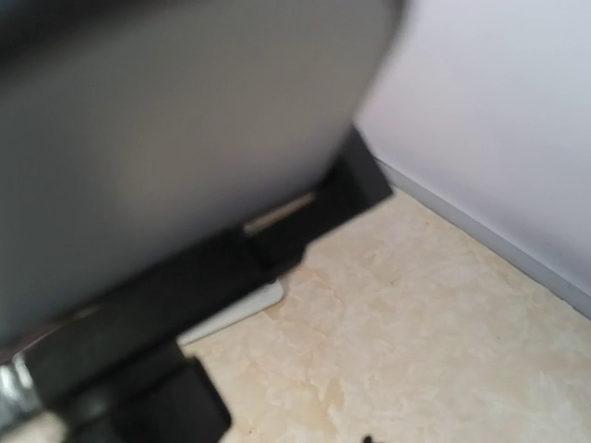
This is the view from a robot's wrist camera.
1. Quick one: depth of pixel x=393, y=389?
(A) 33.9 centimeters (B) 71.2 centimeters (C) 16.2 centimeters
(A)
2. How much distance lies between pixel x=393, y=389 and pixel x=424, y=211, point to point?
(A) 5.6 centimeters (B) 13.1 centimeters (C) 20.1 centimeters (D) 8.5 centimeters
(C)
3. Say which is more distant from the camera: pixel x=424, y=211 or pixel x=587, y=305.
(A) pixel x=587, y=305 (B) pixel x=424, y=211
(B)
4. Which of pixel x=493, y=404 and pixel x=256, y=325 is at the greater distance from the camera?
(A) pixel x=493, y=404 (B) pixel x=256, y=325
(B)
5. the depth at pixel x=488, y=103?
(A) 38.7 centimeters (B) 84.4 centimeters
(A)
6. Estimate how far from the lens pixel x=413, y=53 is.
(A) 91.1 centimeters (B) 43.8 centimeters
(B)
